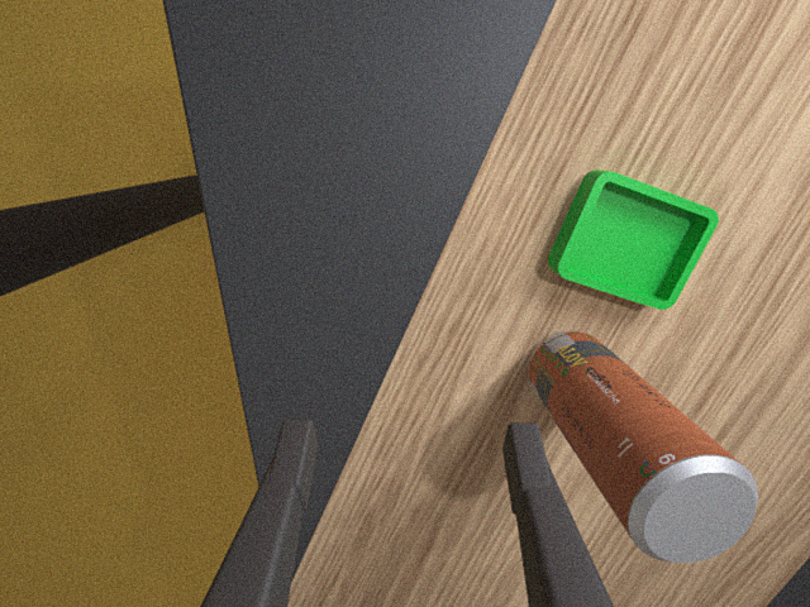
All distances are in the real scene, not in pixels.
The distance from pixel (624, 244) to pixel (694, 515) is 15 centimeters.
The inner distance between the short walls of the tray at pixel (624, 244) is 7 centimeters.
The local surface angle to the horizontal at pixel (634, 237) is 0°.
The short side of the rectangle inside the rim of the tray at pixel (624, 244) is 5 centimeters.
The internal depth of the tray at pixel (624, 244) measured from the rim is 1 centimeter.
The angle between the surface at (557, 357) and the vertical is 0°.
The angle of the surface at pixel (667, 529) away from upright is 90°.
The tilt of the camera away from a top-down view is 19°.
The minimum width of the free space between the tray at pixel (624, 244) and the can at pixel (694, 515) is 3 centimeters.
